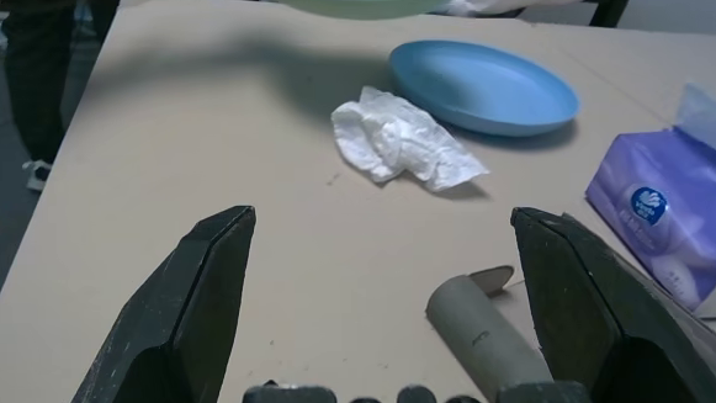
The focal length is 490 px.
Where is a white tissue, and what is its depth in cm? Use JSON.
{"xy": [385, 137], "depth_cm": 35.0}
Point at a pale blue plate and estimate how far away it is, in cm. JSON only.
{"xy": [476, 88], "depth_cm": 51.0}
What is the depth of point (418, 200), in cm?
34.3
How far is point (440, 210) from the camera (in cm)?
33.8
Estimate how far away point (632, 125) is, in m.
0.51
